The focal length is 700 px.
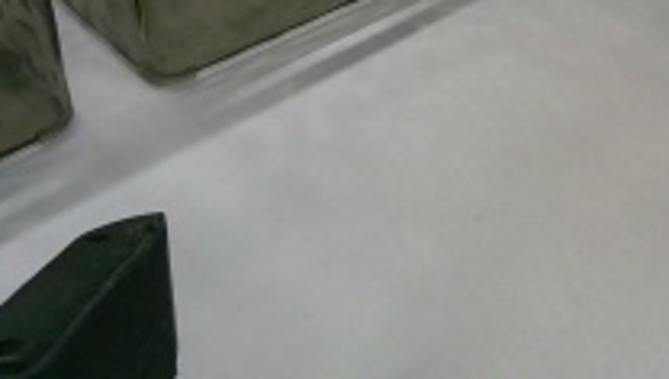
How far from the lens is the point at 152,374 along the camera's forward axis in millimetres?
91

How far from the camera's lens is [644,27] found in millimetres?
285

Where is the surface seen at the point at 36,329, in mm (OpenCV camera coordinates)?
(-29, 14, 70)

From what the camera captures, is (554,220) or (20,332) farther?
(554,220)

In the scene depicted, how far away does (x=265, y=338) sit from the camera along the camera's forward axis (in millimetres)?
169

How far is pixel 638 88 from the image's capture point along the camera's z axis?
0.255 metres

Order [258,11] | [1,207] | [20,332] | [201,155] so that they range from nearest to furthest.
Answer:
1. [20,332]
2. [1,207]
3. [201,155]
4. [258,11]

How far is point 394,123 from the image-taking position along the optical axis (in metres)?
0.227

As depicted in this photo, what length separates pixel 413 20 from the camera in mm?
267

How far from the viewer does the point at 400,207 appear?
20.2 centimetres

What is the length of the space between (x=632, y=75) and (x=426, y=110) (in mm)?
89

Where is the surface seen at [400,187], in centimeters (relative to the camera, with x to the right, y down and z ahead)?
(2.0, 0.0, 20.8)

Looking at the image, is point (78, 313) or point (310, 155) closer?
point (78, 313)

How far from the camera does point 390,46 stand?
0.254m

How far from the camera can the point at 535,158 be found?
0.222m

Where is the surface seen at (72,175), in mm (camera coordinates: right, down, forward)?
(-72, -4, 198)

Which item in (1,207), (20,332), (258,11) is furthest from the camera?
(258,11)

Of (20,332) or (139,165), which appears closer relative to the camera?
(20,332)

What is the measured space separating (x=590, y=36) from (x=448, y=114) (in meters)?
0.084

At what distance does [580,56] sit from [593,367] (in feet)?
0.453

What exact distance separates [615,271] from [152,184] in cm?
13.3

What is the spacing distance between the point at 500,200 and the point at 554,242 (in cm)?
2.1

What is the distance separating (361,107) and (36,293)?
0.533ft
